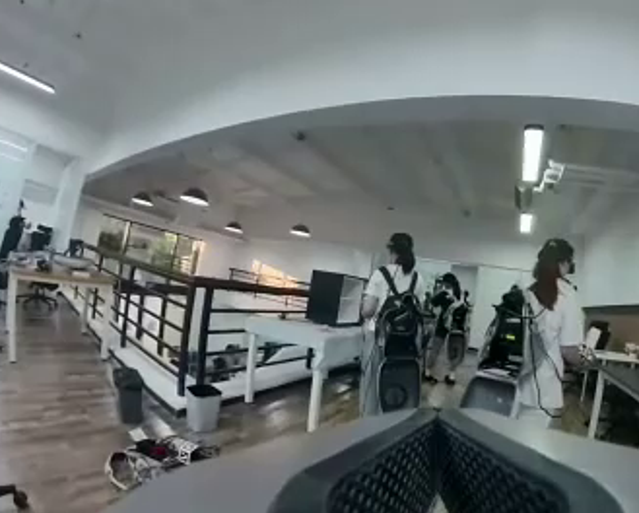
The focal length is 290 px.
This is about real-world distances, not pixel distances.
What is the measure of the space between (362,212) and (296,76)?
172.35 inches

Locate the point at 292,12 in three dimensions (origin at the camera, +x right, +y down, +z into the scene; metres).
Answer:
(-0.389, -2.065, 2.238)

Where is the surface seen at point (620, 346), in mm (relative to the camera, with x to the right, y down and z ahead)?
(3611, 1171, 2249)

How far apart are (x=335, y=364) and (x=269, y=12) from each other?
3172 mm

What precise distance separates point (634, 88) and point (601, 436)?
2.813 meters

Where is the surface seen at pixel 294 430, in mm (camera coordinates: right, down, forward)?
(-257, 1281, 2090)

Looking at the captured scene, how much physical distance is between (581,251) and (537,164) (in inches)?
120.15

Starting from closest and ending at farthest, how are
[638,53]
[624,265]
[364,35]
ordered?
[638,53]
[364,35]
[624,265]

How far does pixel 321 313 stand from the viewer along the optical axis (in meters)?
2.680

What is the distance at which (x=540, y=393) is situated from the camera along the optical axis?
982 mm

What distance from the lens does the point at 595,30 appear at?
0.816 meters

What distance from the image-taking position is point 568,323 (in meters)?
0.968

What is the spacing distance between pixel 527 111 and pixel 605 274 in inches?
155.34

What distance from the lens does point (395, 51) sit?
1.498 m

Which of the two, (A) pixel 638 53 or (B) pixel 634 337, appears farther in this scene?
(B) pixel 634 337

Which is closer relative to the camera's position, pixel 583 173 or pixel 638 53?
pixel 638 53

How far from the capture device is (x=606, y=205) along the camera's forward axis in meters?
2.956

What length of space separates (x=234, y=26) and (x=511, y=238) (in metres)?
5.304

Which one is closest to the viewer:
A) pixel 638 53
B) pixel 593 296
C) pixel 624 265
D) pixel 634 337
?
pixel 638 53

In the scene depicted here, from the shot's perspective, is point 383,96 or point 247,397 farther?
point 247,397

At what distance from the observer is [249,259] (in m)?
6.896

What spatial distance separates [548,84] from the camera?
94.4 centimetres

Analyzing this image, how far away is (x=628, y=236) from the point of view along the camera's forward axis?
7.751ft
